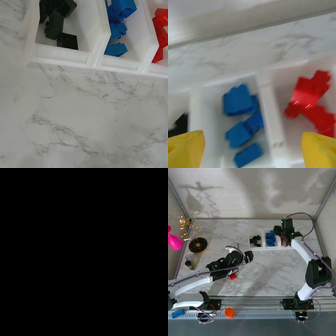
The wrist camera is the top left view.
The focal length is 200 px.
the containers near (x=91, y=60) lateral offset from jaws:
Right: 1.8 cm
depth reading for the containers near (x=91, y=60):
34.1 cm
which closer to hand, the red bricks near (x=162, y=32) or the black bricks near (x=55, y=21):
The black bricks
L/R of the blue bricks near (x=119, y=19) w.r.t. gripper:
Right
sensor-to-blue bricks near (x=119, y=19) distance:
42.4 cm
